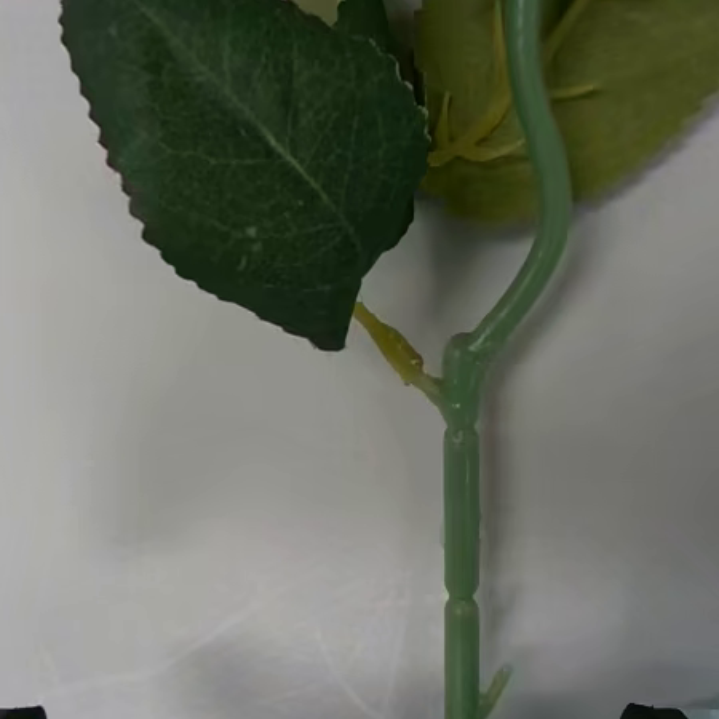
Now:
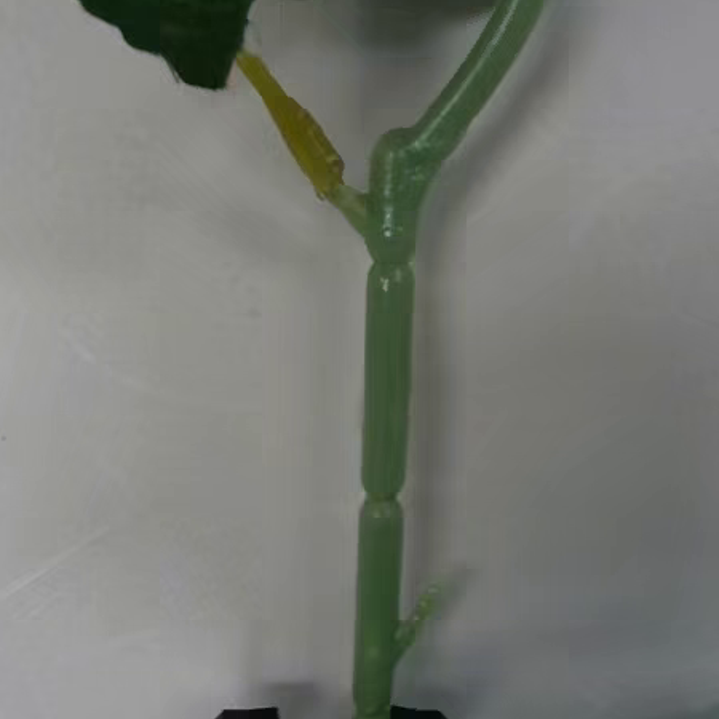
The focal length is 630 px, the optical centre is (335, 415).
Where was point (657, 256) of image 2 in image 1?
[673, 402]
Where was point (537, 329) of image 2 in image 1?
[580, 460]
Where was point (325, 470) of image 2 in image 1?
[416, 570]
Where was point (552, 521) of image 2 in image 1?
[604, 610]
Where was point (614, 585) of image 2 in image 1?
[663, 663]
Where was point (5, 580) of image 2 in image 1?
[168, 656]
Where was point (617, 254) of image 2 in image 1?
[640, 402]
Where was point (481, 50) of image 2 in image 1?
[518, 286]
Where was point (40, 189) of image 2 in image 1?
[199, 370]
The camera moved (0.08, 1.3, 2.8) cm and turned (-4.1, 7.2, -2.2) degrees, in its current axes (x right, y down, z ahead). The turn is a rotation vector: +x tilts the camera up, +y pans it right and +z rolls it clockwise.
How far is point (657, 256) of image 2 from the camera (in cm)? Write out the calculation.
Same point in image 1: (673, 402)
Lens distortion: small
With the camera's turn undone = (673, 402) rotated by (4.1, -7.2, 2.2) degrees = (579, 370)
Shift in y = 370 - 256 = 114 px
Pixels from centre = 370 - 415 = -45 px
Depth = (focal length · move down - pixels from centre · move ahead) / shift = (630 · 1.3 - (-45) · 2.8) / 114 = (819 - (-126)) / 114 = 945 / 114 = 8.3 cm
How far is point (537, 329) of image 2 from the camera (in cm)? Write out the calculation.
Same point in image 1: (580, 460)
Lens distortion: small
With the camera's turn undone = (580, 460) rotated by (4.1, -7.2, 2.2) degrees = (491, 421)
Shift in y = 421 - 329 = 92 px
Pixels from centre = 421 - 415 = 6 px
Depth = (focal length · move down - pixels from centre · move ahead) / shift = (630 · 1.3 - 6 · 2.8) / 92 = (819 - 16.8) / 92 = 802.2 / 92 = 8.7 cm
